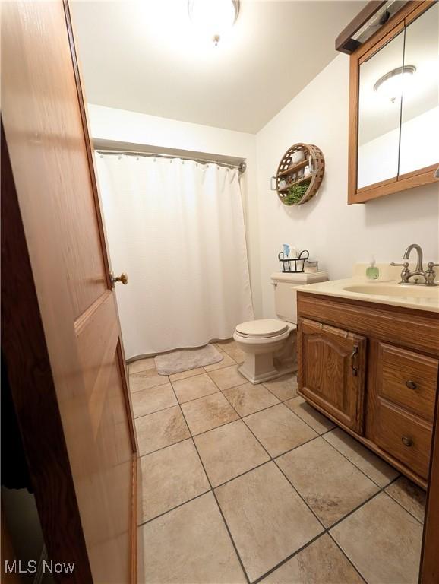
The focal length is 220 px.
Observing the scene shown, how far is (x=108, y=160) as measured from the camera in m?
1.93

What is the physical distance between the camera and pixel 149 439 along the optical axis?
4.24ft

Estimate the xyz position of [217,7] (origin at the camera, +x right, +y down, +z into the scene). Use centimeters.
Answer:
(-1, -143, 112)

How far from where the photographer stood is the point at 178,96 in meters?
1.77

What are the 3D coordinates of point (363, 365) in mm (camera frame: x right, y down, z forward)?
(655, 333, 1013)

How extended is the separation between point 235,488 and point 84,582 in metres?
0.88

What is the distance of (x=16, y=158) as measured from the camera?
220mm

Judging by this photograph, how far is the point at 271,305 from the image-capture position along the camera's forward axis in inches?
99.7

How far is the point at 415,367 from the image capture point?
83 cm

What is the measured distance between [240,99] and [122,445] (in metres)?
2.44

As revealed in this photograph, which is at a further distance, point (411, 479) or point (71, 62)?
point (411, 479)

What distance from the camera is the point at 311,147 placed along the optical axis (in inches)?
67.6

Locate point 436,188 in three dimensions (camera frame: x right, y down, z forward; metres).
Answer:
(1.09, -0.52, 1.12)

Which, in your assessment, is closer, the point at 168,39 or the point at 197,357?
the point at 168,39

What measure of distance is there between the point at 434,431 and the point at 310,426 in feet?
3.06

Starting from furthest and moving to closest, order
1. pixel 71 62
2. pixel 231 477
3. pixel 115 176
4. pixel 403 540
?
pixel 115 176
pixel 231 477
pixel 403 540
pixel 71 62

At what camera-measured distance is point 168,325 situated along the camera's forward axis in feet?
7.57

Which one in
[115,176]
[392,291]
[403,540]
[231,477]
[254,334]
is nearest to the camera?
[403,540]

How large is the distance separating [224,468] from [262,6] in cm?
236

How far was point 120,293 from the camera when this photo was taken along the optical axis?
6.88 feet

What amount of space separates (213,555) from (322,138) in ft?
7.86

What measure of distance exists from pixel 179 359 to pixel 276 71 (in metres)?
2.48
